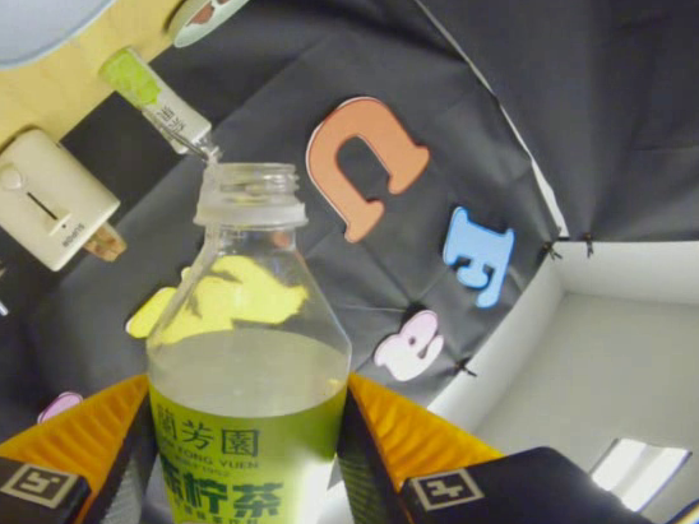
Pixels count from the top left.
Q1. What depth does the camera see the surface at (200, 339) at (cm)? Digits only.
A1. 10.6

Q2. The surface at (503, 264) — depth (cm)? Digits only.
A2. 126.0

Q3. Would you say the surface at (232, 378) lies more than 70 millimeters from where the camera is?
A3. Yes

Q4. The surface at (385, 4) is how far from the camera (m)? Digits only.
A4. 0.759

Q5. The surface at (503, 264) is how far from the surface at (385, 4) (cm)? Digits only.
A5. 92.3

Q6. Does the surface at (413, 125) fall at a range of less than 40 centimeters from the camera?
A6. No

